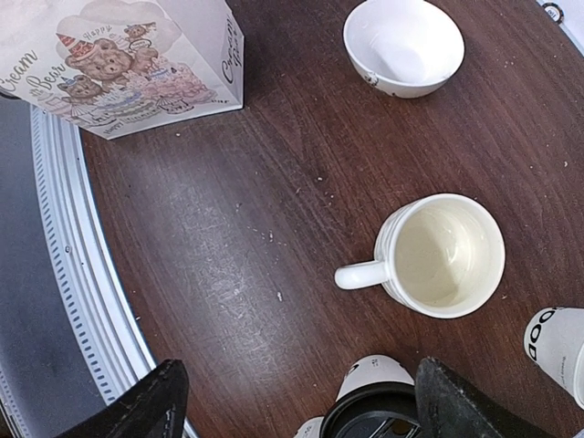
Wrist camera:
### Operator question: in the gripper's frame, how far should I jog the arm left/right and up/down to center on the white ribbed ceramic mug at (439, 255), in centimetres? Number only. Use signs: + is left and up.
-13, -6

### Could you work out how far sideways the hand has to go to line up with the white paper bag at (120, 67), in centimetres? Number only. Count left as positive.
16

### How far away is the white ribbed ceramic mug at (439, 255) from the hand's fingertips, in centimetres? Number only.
23

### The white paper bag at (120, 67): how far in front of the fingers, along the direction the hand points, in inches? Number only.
8

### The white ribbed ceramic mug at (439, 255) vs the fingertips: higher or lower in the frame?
higher

